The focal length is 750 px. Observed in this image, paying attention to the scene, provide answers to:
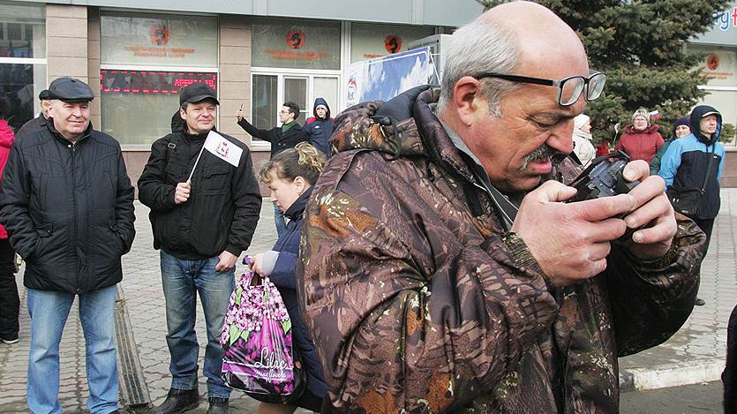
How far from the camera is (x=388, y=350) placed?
146 centimetres

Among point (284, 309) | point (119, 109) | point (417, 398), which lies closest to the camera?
point (417, 398)

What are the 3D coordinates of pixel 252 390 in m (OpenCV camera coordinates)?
(-0.55, 0.87, 3.54)

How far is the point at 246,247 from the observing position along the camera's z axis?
4854 mm

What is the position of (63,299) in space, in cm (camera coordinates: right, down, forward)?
(-180, 55, 437)

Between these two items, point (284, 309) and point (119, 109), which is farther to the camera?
point (119, 109)

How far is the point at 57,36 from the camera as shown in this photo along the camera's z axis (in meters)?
13.9

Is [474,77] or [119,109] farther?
[119,109]

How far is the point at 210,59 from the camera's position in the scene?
15.7 metres

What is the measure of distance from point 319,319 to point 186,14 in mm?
14804

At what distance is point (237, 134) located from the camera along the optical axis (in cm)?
1549

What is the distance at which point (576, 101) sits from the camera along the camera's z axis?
1717 millimetres

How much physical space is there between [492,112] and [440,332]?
0.56m

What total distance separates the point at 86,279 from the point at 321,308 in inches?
126

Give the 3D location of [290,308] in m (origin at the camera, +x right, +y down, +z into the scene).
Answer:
(-0.38, 0.50, 3.65)

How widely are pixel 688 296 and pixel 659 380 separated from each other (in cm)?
428

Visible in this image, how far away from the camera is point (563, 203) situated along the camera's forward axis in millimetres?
1540

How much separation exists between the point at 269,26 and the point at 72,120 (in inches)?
477

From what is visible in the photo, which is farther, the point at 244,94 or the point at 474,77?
the point at 244,94

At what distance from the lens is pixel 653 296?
190 cm

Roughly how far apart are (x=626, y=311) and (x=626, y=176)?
0.53 metres

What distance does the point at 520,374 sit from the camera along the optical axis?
1.69 meters

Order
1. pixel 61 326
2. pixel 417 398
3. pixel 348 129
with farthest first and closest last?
pixel 61 326, pixel 348 129, pixel 417 398
